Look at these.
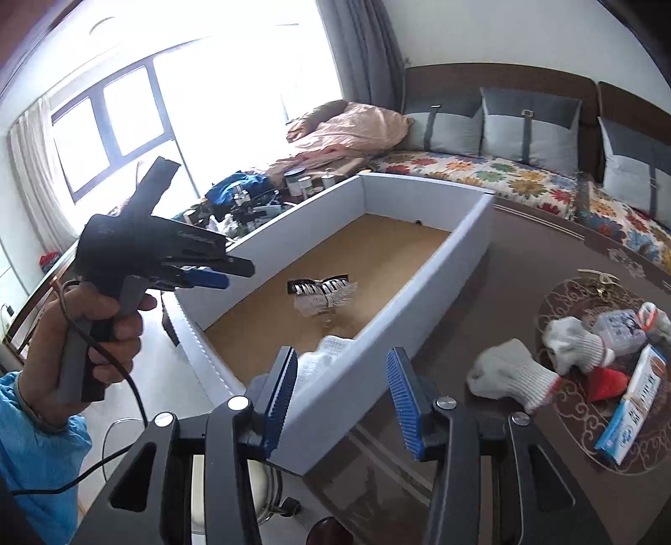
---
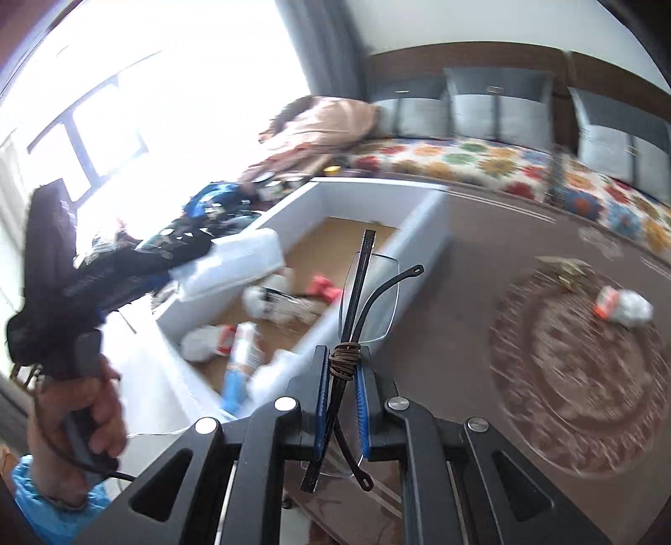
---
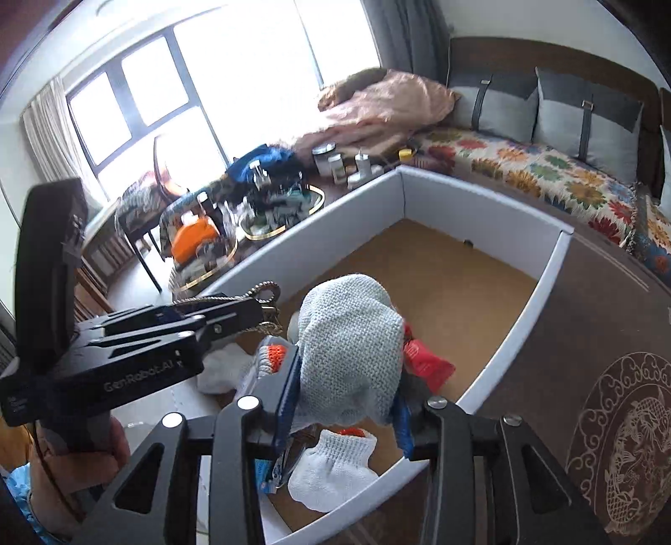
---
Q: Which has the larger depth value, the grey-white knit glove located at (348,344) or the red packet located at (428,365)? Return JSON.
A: {"result": "red packet"}
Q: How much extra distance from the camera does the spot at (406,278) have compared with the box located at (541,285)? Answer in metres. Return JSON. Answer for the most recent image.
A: {"result_m": 0.182}
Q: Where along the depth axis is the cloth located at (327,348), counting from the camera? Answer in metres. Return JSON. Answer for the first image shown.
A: {"result_m": 0.283}
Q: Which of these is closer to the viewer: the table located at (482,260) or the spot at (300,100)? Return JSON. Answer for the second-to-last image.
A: {"result": "table located at (482,260)"}
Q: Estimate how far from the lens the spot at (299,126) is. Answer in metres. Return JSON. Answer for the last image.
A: {"result_m": 1.006}
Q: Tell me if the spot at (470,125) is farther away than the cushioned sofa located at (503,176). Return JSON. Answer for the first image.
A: {"result": true}
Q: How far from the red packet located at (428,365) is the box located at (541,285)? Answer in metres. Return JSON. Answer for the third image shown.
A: {"result_m": 0.134}
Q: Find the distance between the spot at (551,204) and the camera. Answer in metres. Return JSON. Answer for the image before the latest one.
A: {"result_m": 0.596}
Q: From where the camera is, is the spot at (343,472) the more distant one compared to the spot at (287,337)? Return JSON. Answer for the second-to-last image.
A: {"result": false}
